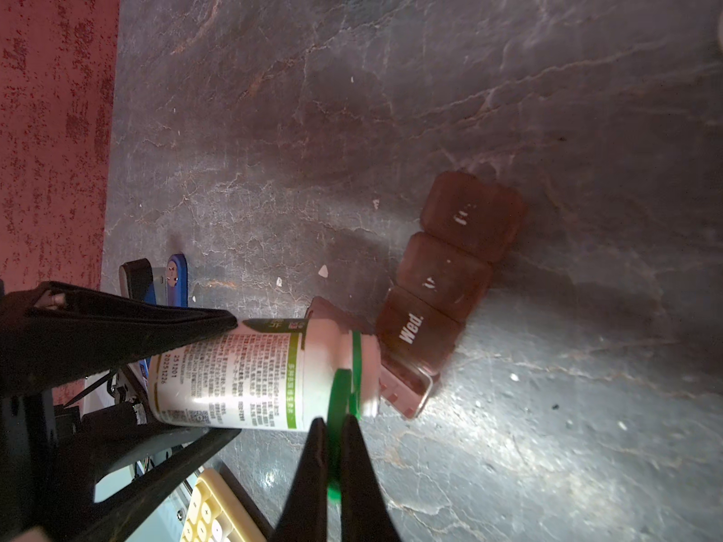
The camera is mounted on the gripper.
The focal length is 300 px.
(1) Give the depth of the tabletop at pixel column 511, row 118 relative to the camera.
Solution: Around 15.0 cm
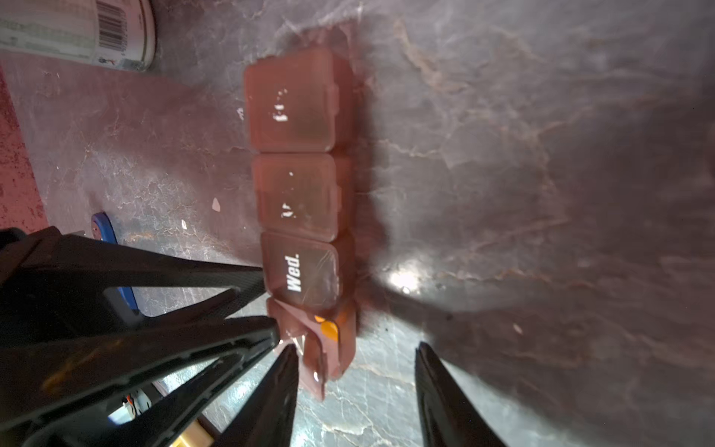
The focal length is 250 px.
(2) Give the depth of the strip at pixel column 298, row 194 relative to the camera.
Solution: Around 8.9 cm
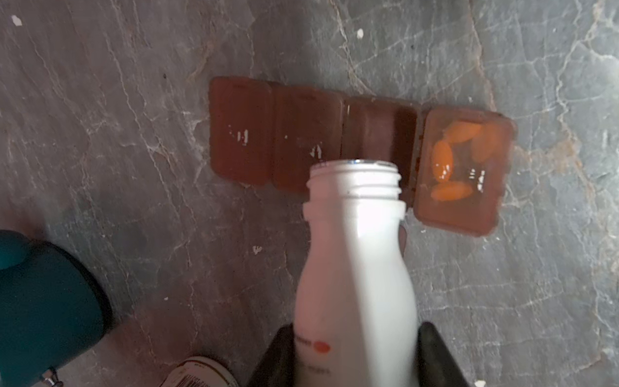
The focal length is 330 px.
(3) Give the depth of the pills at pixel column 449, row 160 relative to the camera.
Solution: Around 10.5 cm
